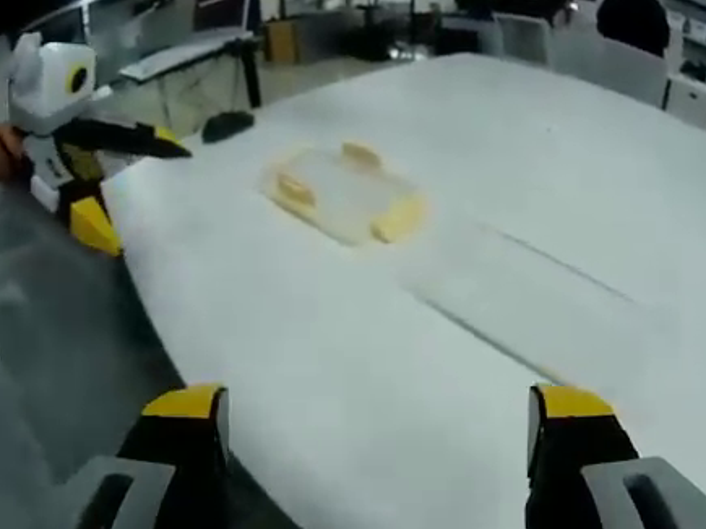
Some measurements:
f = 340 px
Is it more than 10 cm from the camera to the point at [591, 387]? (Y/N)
Y
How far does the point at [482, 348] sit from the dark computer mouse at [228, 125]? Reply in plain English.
Somewhere around 51.2 cm.
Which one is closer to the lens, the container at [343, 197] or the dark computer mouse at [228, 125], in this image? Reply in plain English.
The container is nearer the lens.
